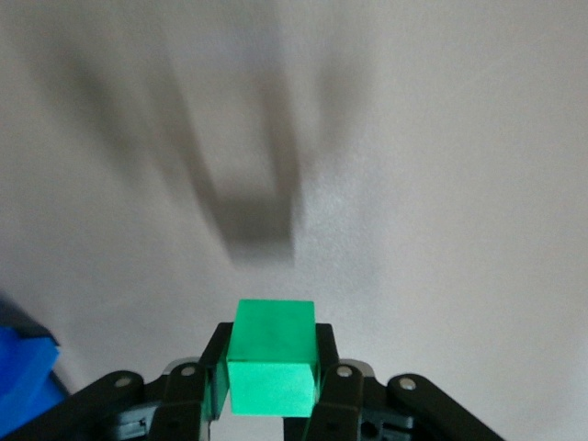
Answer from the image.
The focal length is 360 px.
spatial distance the green cube near (271,362) to the point at (49,168) ... 13 cm
farther item, the point at (38,297) vs the green cube near (271,362) ... The point at (38,297)
the point at (480,197) distance from lens ... 17 cm
measured distance the point at (480,197) to the point at (38,297) ... 24 cm
camera range to the point at (356,110) ... 15 cm
closer to camera (the point at (49,168) vs the point at (24,394)) ... The point at (49,168)
range to the point at (392,115) ... 15 cm
